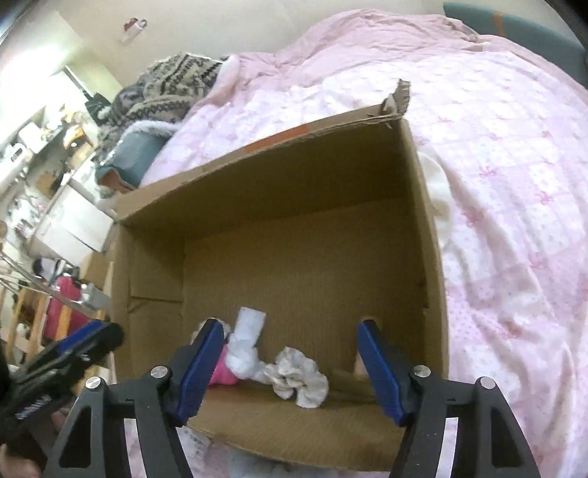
From where this photo was taken, how far away is the spot at pixel x=158, y=318? (Unit: cm) Reply in plain English. Looks like 24.5 centimetres.
For this image, is the spot at pixel x=330, y=330 less than 30 centimetres away from the camera? yes
Straight-line distance, the spot at pixel x=330, y=330 to the spot at pixel x=458, y=370? (Unit: cm) Reply in plain English. It's about 12.0 centimetres.
From the camera's point of view, how much farther is the spot at pixel x=436, y=176 than the spot at pixel x=458, y=370? (Unit: cm) Reply in plain English. Close to 8.6 centimetres.
What depth would a depth sensor at the camera report for the spot at pixel x=456, y=102? (Unit: cm) Reply in plain English. The depth is 32.5 centimetres.
What's the range from the camera to the spot at pixel x=262, y=219? (Unit: cm) Reply in plain English. The spot at pixel x=262, y=219 sits about 25.1 centimetres away.
